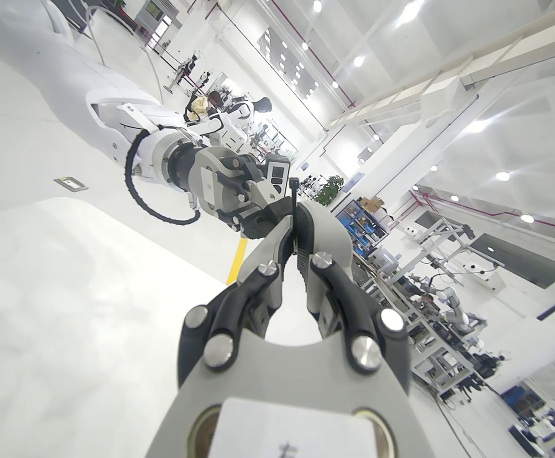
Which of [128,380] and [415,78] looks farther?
[415,78]

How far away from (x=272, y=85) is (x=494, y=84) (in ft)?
27.300

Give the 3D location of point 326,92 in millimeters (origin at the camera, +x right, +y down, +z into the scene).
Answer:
(1735, -6502, 10264)

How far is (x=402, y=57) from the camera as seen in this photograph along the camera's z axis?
708.9 centimetres

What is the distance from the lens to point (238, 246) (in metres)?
2.336

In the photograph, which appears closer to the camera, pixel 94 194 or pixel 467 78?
pixel 94 194

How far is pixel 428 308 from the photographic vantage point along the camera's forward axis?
3.542 m

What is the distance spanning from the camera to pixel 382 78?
8.360 m

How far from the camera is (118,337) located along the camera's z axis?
0.355 meters

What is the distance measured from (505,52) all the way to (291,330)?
717.8 centimetres

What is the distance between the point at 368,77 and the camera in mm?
8824

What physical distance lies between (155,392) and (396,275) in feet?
14.649

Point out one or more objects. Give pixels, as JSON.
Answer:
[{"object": "tie", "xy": [293, 191]}]

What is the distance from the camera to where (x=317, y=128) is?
34.024 ft

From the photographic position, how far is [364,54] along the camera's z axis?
8.070m

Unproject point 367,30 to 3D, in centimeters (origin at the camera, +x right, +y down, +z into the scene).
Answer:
(270.7, -683.4, 718.7)

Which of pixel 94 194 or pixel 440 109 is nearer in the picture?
pixel 94 194

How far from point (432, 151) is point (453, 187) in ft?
18.861
